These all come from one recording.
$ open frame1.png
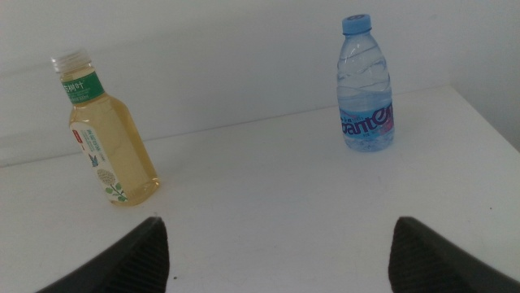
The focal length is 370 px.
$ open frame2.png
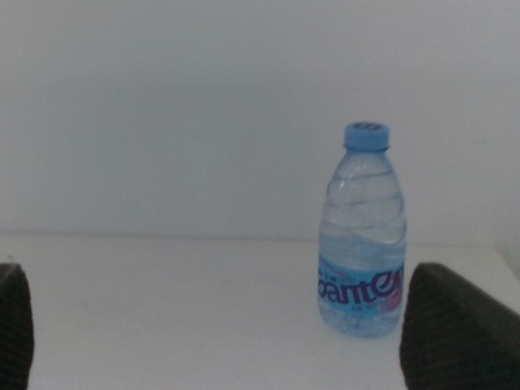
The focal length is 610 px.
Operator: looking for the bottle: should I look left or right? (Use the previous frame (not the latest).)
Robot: Left
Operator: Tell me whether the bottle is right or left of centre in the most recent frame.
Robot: Right
